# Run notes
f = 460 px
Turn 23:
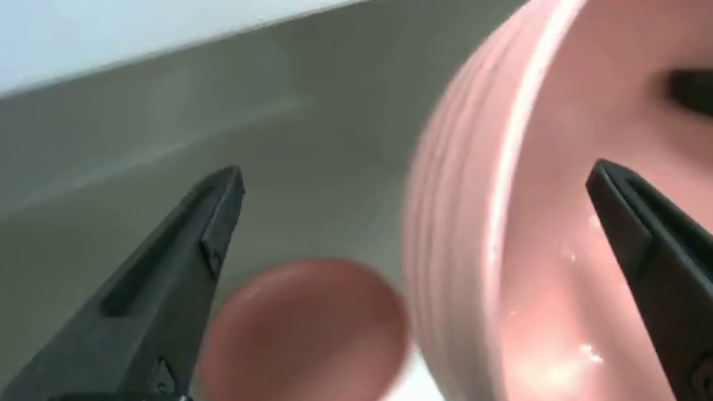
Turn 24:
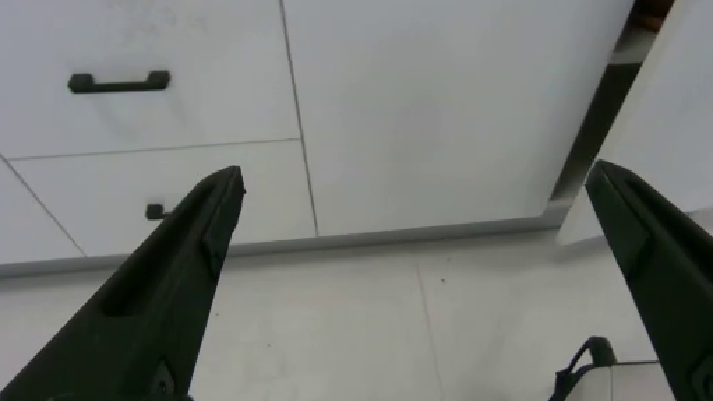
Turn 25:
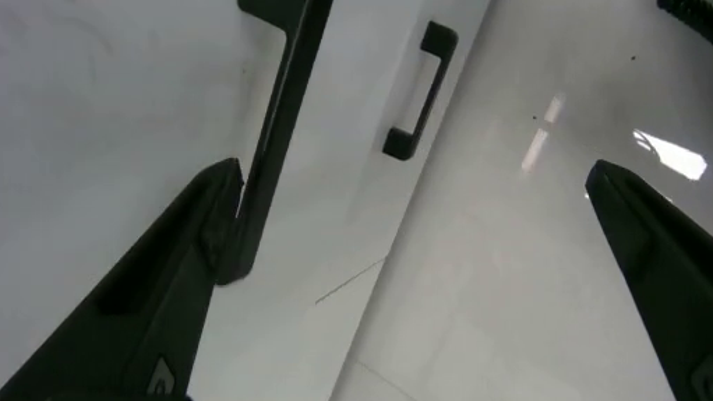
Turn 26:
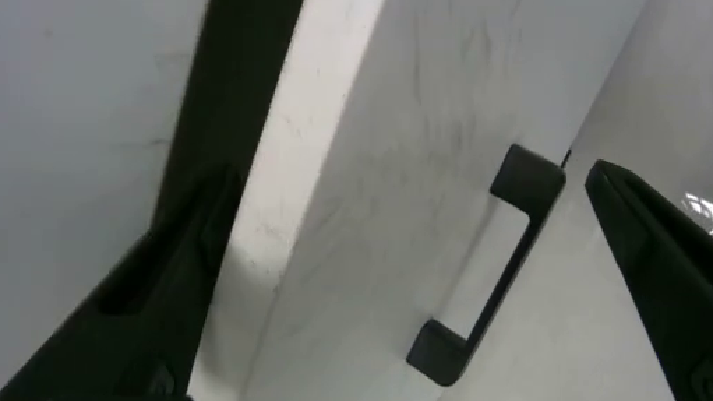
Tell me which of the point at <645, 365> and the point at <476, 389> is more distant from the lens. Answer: The point at <476, 389>.
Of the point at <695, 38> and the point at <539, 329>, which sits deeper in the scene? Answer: The point at <539, 329>.
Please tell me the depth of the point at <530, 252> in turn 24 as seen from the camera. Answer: About 80.7cm.
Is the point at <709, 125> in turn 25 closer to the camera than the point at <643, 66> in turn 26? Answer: Yes.
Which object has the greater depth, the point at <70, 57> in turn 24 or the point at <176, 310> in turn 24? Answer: The point at <70, 57> in turn 24.
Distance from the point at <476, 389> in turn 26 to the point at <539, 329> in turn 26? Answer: About 11.7cm.
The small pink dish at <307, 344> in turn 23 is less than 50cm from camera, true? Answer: Yes.
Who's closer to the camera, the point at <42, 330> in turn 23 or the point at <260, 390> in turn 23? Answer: The point at <260, 390> in turn 23.
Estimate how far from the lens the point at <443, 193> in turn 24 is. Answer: About 66.6cm.
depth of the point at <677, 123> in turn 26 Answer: About 45.3cm.
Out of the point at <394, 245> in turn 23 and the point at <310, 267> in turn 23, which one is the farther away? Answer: The point at <394, 245> in turn 23.
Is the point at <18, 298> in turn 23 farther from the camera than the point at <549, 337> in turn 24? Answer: No.
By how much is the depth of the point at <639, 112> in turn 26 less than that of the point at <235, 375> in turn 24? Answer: 21.0cm.
